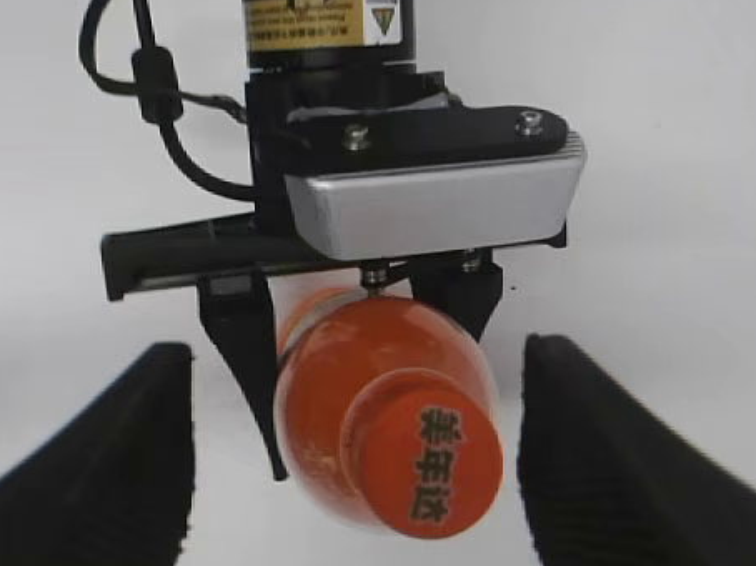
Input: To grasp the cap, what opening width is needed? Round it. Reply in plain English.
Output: Approximately 3 cm.
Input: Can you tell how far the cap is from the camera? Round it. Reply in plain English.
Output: Looks like 16 cm.
